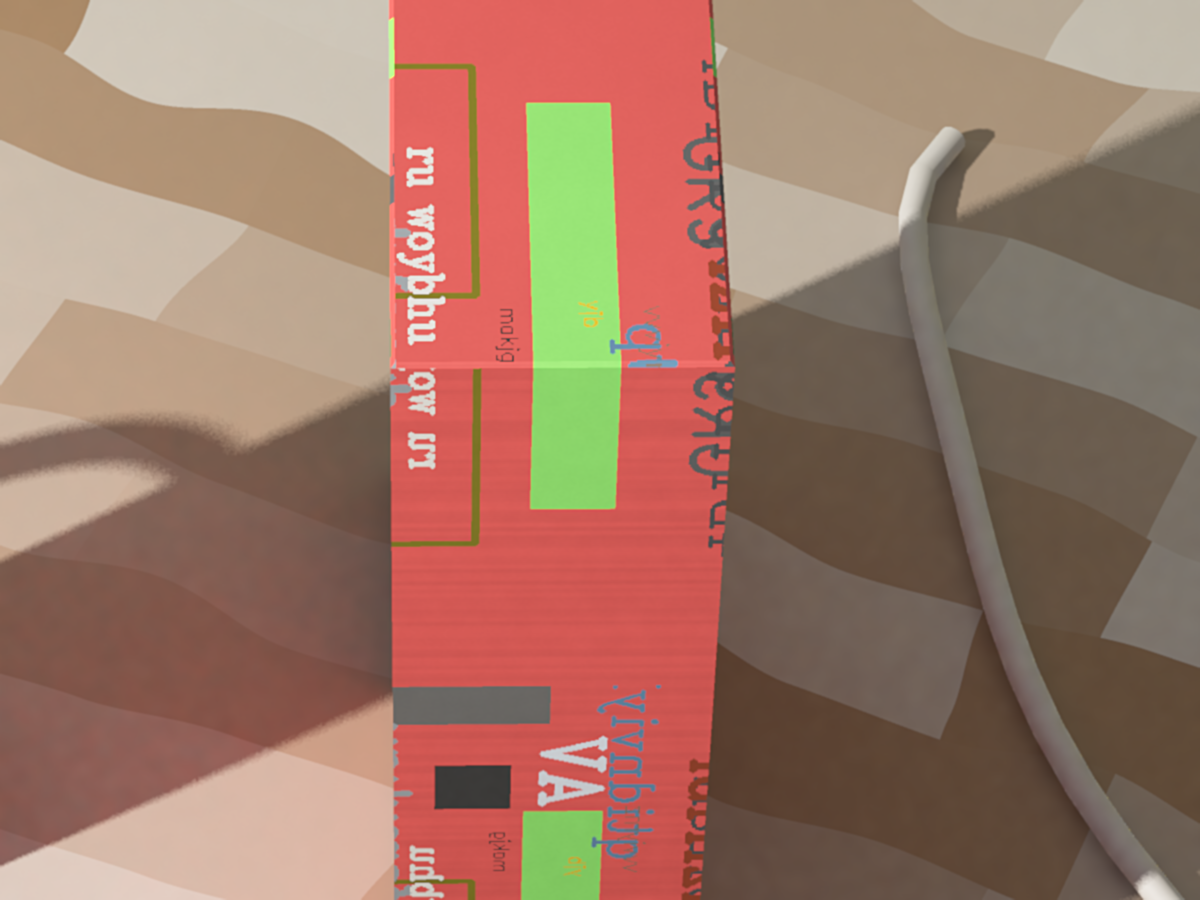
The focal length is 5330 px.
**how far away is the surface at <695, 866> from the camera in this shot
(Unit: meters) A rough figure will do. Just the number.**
1.01

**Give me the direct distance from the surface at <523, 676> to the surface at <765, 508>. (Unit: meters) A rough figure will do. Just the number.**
0.20

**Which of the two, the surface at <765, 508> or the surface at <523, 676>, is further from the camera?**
surface at <765, 508>

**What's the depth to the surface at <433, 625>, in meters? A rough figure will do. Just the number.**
0.96

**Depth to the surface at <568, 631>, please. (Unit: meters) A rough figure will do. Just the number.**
0.96

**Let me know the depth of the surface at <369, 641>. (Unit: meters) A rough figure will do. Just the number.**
1.13

